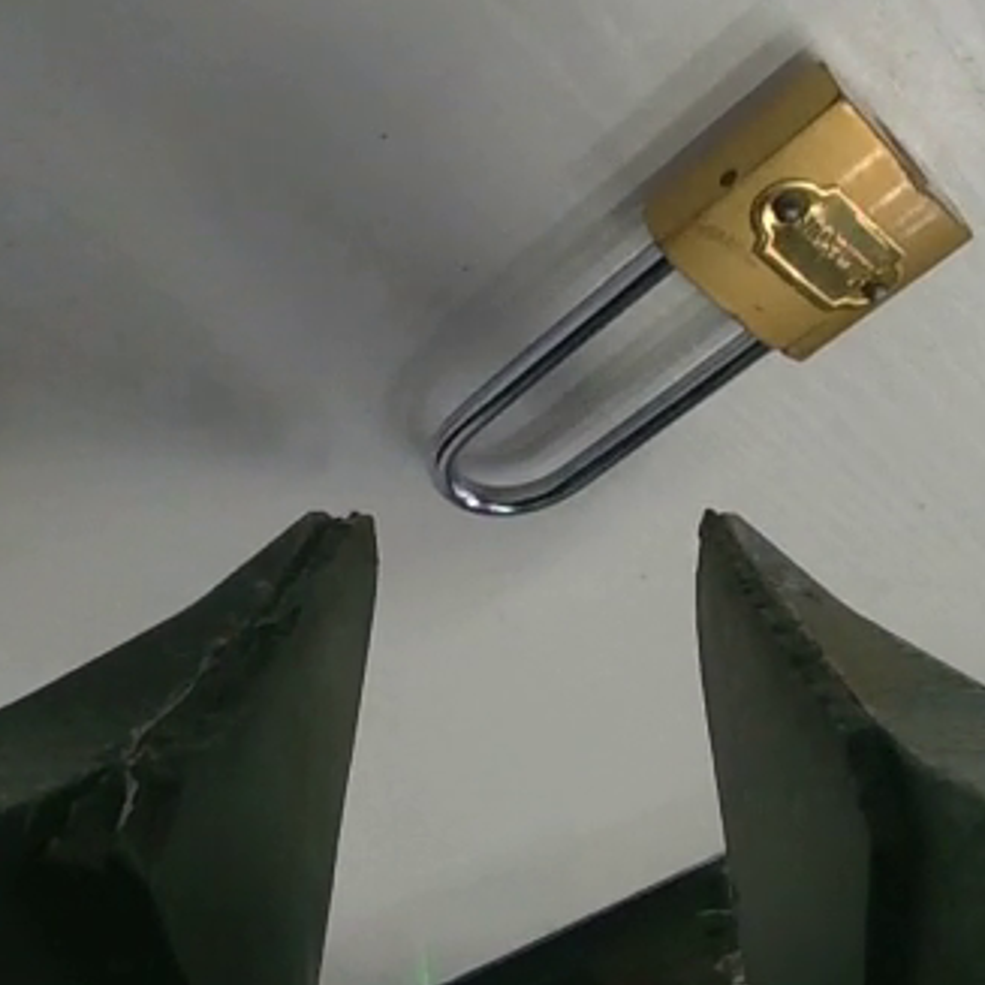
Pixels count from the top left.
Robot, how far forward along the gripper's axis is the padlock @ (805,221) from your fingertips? About 1.8 centimetres, forward only.
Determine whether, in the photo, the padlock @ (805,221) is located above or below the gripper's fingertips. In the photo, the padlock @ (805,221) is above the gripper's fingertips.
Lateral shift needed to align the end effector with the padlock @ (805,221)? It's 3.1 centimetres right.
